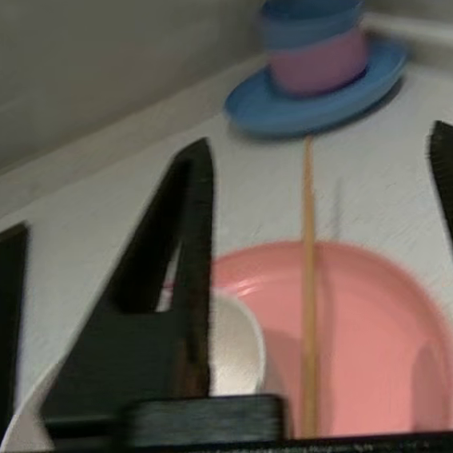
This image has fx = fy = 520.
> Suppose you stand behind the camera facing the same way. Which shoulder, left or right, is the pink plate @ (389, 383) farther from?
left
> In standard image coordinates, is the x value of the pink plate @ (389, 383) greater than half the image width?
yes
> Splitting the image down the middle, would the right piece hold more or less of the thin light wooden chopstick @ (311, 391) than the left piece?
more
